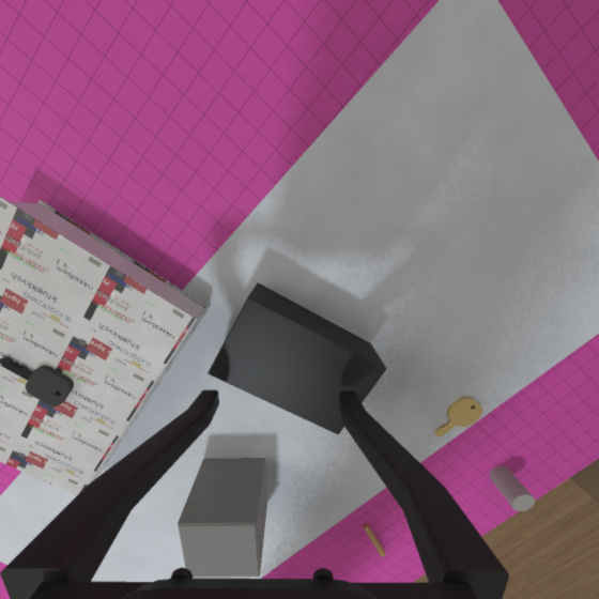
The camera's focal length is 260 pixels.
**Question:** How far must you still advance to be level with the book at (82,337) in cm? Roughly is fine. Just the number.
**Answer:** 2

**Question:** how far left right up down to get on the key at (460,414)
In cm, please. Roughly is fine.
**Answer:** right: 14, down: 5

**Question:** if the hand moves 3 centimetres straight ahead, does it still fall short of the key at (460,414)
Write 1 for yes and 0 for no.
**Answer:** 1

**Question:** What is the two-direction offset between the gripper axis and the box at (295,358) in cm? Roughly is fine.
**Answer:** right: 1, up: 2

**Question:** How far to the side of the end effector does the driver bit at (373,539) lie in cm? Roughly is fine.
**Answer:** right: 8

**Question:** left or right of the jaws: the cube at (225,518)
**Answer:** left

**Question:** Which direction and how far sideways to align the fingertips with the book at (82,337) in cm? Roughly is fine.
**Answer:** left: 13

**Question:** Using the camera on the wrist, should the hand be nudged up or down to point right at the cube at (225,518)?
**Answer:** down

